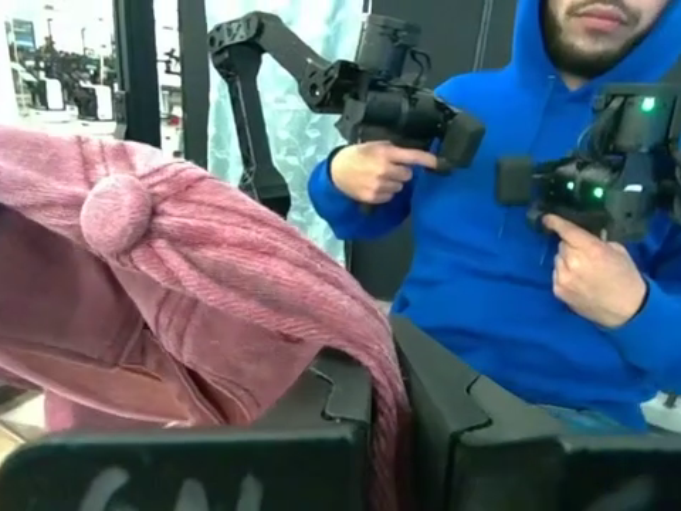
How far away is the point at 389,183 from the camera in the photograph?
63.5cm

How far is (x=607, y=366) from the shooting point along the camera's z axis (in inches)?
23.23

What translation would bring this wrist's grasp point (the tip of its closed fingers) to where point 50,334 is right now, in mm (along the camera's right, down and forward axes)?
(-104, 5, 38)

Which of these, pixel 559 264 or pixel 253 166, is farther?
pixel 253 166

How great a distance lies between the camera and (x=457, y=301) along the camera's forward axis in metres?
0.67

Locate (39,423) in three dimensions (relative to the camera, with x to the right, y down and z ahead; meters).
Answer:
(-0.296, 0.165, 0.448)

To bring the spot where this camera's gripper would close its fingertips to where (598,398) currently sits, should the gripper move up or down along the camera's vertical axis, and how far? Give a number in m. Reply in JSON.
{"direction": "down", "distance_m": 0.168}

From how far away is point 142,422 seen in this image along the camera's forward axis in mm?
155

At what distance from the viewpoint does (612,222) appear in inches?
18.12

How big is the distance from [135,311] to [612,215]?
18.00 inches

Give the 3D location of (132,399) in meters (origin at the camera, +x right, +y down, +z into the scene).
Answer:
(-0.070, 0.049, 0.155)

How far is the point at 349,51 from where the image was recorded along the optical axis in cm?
243.7

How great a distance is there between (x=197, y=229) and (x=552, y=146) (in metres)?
0.63

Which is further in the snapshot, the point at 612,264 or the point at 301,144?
the point at 301,144

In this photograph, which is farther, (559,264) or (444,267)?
(444,267)

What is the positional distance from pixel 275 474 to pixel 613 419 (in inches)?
27.51

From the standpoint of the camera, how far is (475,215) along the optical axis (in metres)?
0.67

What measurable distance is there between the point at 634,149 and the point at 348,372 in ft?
1.61

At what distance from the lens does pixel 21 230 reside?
0.15m

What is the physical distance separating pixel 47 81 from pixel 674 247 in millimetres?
3906

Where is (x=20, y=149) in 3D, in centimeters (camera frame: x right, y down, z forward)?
(-7.4, -2.4, 10.6)

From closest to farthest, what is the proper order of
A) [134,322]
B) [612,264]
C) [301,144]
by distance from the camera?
[134,322] < [612,264] < [301,144]

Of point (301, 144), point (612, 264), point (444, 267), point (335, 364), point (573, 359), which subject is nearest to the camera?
point (335, 364)

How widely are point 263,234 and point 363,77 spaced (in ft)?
1.71

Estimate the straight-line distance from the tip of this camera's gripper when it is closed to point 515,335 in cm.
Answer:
55.9

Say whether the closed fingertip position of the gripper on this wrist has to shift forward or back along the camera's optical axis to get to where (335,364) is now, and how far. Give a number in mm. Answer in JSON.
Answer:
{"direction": "back", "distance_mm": 31}

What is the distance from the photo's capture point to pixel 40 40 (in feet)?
10.56
